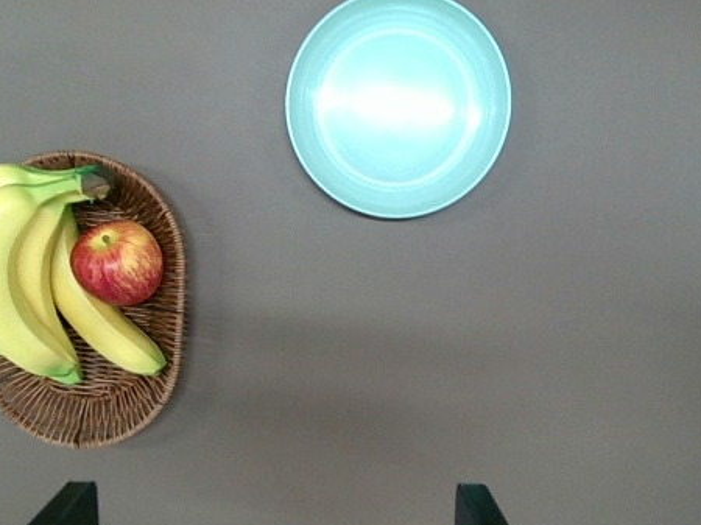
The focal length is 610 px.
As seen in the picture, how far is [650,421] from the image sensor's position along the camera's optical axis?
23.41 inches

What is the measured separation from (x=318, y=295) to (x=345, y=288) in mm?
26

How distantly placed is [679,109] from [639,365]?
239mm

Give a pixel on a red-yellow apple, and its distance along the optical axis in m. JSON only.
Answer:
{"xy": [117, 264], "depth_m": 0.501}

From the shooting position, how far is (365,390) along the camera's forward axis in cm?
58.9

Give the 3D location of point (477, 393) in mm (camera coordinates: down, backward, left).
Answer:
(127, -590, -122)

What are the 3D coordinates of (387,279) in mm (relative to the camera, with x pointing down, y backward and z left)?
(16, -577, -34)

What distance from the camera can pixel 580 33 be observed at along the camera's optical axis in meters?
0.553

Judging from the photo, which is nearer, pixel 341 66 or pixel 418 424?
pixel 341 66

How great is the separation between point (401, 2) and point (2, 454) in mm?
588

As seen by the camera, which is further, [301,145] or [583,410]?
[583,410]

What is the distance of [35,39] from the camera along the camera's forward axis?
1.793 ft

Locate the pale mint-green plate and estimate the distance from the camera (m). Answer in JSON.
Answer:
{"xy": [401, 100], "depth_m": 0.552}

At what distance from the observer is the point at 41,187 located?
47.4 cm

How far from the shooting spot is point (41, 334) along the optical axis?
49.2 centimetres

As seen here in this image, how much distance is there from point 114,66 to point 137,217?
14.2 cm

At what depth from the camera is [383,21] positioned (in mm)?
540

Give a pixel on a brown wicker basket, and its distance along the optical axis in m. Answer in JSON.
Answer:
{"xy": [148, 390], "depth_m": 0.567}

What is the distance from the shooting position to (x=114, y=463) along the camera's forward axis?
0.596m
